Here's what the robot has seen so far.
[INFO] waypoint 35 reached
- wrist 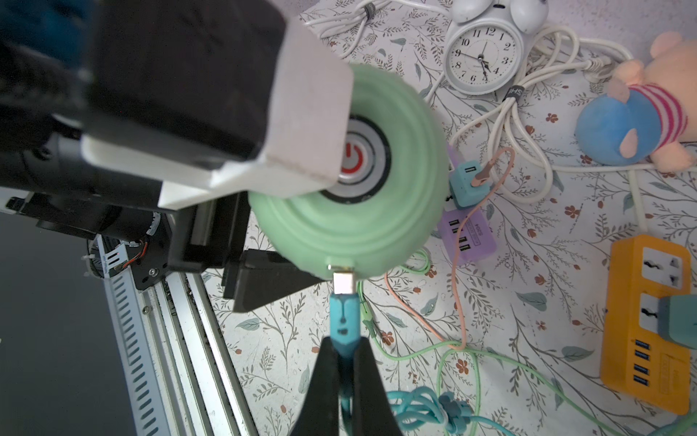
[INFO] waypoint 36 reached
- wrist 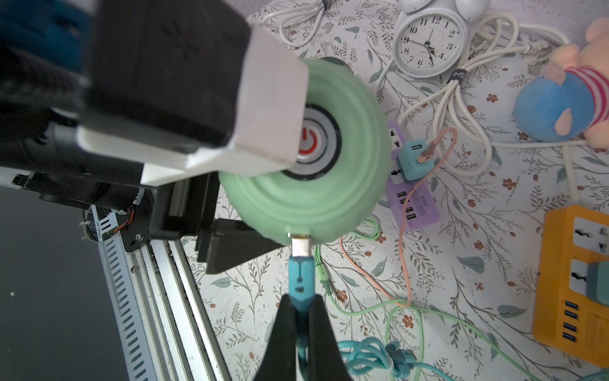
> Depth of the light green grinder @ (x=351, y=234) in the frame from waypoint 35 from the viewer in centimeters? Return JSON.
{"estimate_cm": 7.6}
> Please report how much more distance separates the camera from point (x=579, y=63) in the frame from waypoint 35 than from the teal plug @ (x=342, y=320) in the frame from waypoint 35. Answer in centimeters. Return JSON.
{"estimate_cm": 28.2}
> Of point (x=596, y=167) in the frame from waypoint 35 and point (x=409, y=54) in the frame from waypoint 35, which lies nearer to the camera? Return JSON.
{"estimate": "point (x=596, y=167) in the frame from waypoint 35"}
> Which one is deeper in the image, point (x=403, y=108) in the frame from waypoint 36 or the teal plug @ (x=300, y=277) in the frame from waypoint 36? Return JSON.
{"estimate": "point (x=403, y=108) in the frame from waypoint 36"}
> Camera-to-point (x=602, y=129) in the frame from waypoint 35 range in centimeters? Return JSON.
{"estimate_cm": 29.5}
